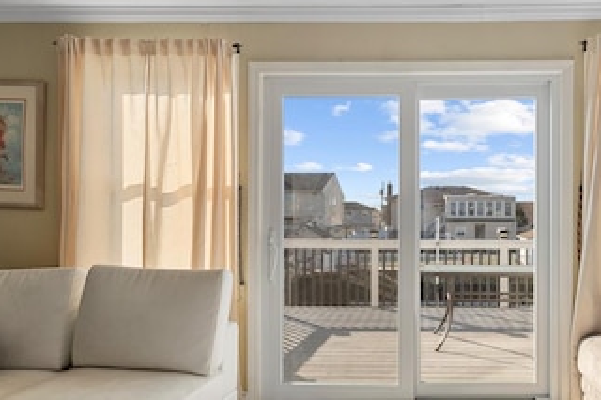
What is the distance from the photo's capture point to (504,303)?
10.8 feet

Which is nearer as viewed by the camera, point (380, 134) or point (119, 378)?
point (119, 378)

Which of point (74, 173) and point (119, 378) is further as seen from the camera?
point (74, 173)

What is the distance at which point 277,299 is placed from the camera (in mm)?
3531

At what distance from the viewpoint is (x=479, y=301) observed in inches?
131

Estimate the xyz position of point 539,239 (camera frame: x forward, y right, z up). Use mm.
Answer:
(3211, 1479, -241)

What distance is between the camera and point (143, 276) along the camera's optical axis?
3.08 meters

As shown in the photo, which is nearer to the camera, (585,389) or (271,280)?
(585,389)

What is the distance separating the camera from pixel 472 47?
3254mm

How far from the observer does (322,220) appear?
11.6ft

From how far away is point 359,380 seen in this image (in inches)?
135

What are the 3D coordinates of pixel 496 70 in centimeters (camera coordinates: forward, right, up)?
(319, 117, 78)

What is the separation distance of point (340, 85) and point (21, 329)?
2144mm

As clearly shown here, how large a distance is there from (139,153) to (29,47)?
976 mm

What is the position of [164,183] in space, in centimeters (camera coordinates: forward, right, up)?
(350, -76, 9)

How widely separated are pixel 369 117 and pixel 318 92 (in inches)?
13.7

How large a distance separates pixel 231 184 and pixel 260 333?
0.91 metres

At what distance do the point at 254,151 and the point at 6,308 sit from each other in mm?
1495

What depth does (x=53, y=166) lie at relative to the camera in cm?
381

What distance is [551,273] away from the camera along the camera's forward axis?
315 cm

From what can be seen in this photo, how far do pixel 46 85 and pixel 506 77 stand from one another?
9.22 feet
